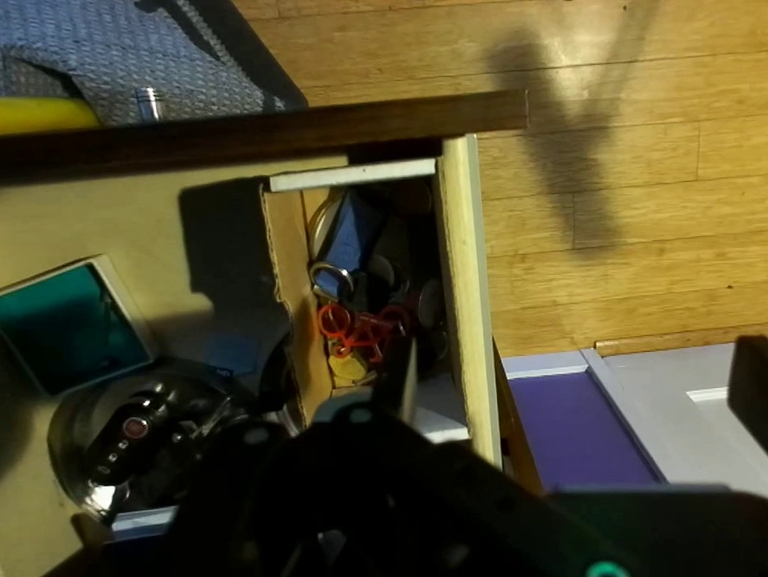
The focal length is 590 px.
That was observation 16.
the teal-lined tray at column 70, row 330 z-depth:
36 cm
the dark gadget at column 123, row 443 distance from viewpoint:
37 cm
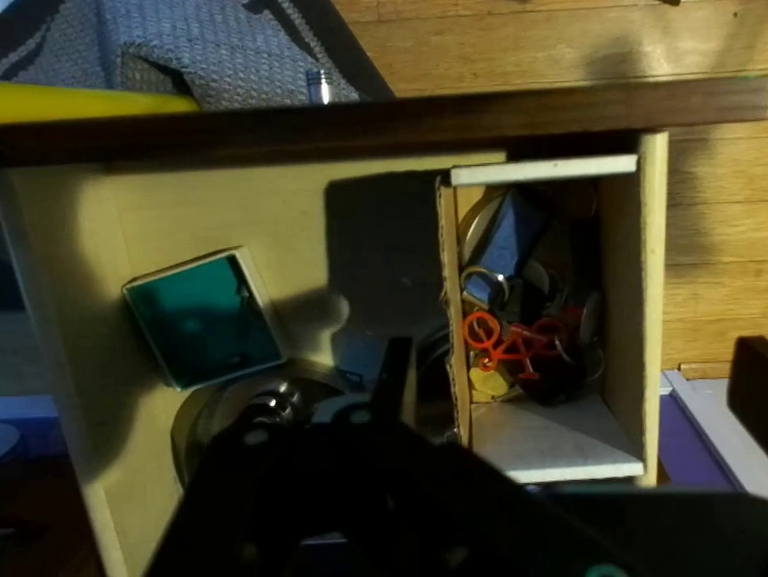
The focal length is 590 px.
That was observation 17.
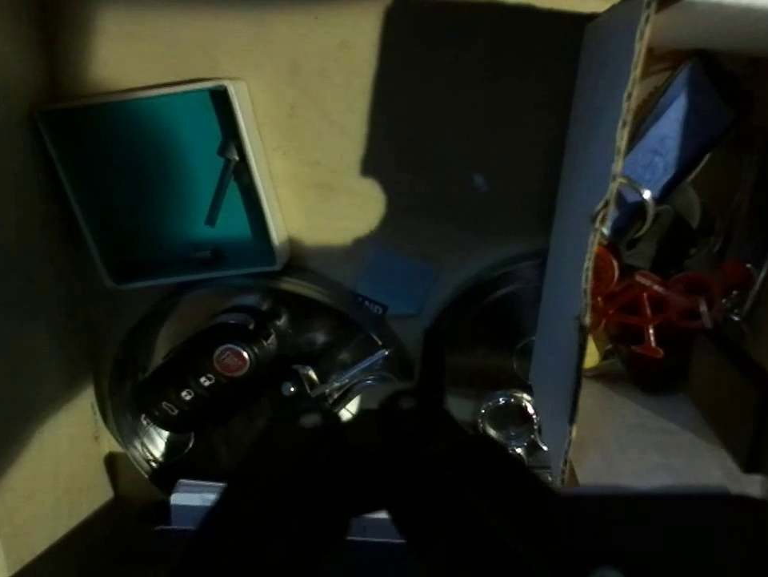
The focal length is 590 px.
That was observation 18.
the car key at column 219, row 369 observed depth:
24 cm
